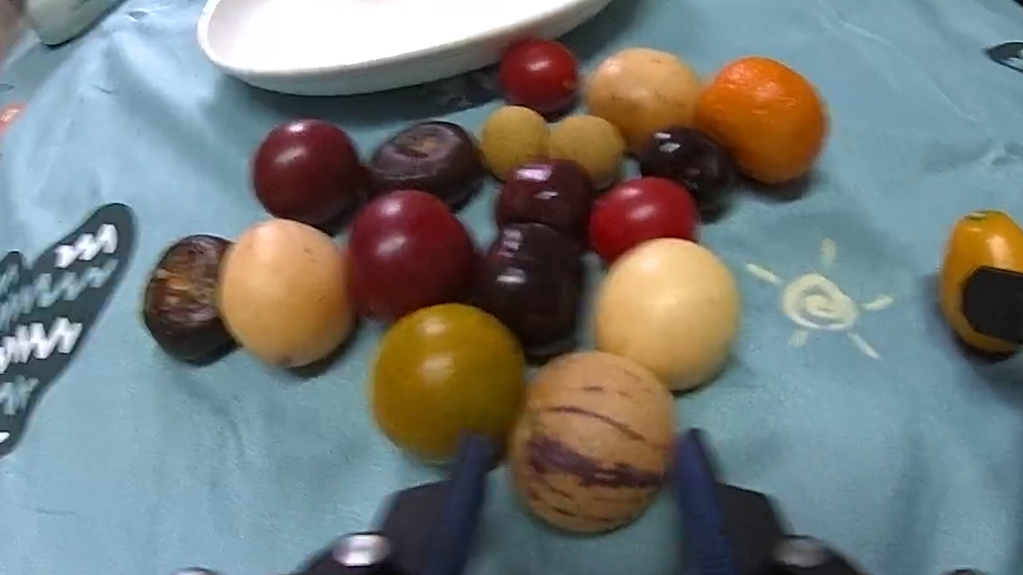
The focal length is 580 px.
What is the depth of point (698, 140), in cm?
18.1
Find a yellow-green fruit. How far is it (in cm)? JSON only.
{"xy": [447, 379], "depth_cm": 12.9}
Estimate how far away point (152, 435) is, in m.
0.148
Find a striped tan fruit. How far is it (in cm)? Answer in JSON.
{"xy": [591, 440], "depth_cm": 11.3}
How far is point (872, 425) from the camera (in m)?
0.144
